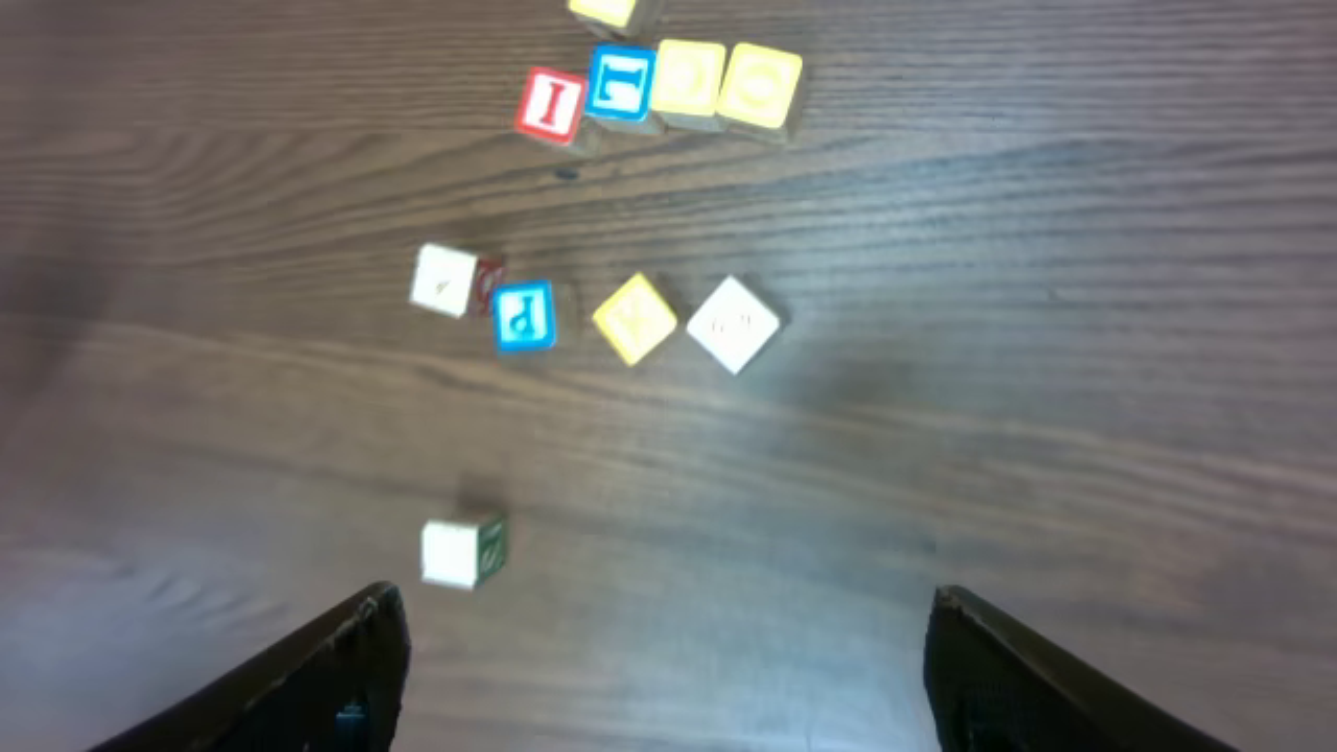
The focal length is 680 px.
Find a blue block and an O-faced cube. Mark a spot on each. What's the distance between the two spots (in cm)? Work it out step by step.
Blue block: at (523, 301), depth ≈ 31.7 cm
O-faced cube: at (623, 63), depth ≈ 29.3 cm
Difference across the image ≈ 11.2 cm
Depth difference = 31.7 − 29.3 = 2.4 cm
Total distance = √(difference across the image² + depth difference²) = √(11.2² + 2.4²) = 11.5 cm
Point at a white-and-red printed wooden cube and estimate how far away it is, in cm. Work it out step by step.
Location: (550, 115)
Edges: (553, 145), (571, 74)
Apparent span = √((571 − 553)² + (145 − 74)²) = 73 px
Physical span ≈ 3.2 cm
Depth = focal length × physical span / apparent span = 680 × 3.2 / 73 = 29.8 cm
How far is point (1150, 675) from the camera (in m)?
0.282
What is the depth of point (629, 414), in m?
0.338
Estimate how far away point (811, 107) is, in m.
0.301
